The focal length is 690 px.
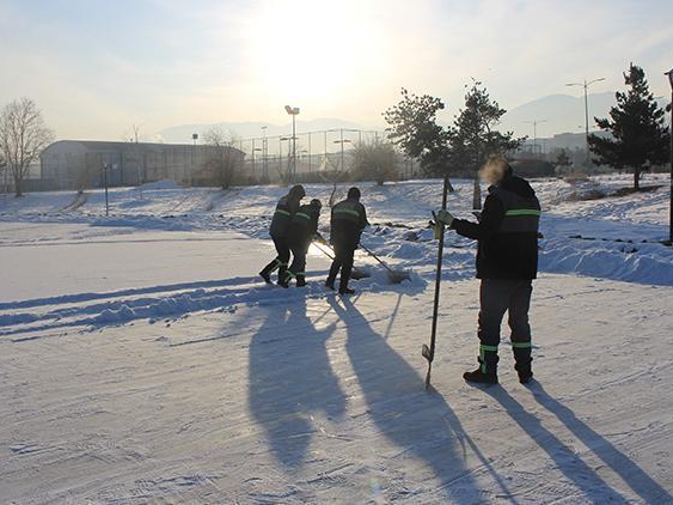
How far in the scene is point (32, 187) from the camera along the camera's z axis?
74.4 meters

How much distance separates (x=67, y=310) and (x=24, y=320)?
22.3 inches

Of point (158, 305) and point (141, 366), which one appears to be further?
point (158, 305)

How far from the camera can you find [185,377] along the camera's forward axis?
5.60 m

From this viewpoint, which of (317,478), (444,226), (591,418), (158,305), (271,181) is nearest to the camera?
(317,478)

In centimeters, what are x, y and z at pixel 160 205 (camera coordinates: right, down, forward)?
(-1138, -306, 4484)

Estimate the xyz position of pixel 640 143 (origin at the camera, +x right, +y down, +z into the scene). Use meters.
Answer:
(11.66, -4.20, 26.66)

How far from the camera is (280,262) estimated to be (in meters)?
10.4

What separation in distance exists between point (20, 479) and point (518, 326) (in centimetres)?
363

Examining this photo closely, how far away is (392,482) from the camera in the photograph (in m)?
3.65

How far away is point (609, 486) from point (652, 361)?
2.70 meters

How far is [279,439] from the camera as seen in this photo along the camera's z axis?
4245 mm

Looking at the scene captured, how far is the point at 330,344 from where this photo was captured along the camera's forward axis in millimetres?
6816

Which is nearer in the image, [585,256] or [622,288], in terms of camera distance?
[622,288]

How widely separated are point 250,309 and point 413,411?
415 cm

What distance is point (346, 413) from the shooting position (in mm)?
4735

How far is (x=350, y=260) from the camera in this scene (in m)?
9.81

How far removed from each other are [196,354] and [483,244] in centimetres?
279

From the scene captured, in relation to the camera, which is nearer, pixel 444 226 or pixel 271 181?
pixel 444 226

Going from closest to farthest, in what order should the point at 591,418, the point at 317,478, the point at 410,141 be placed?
the point at 317,478
the point at 591,418
the point at 410,141

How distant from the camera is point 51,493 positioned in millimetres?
3529

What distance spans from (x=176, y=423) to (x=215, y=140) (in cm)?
6520

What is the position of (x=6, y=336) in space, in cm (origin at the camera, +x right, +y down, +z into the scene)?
(-336, 86, 705)
